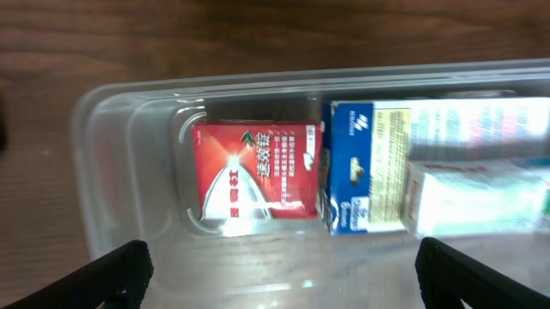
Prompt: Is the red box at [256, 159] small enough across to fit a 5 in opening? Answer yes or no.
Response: yes

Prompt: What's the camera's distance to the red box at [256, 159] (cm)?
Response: It's 18.8 cm away.

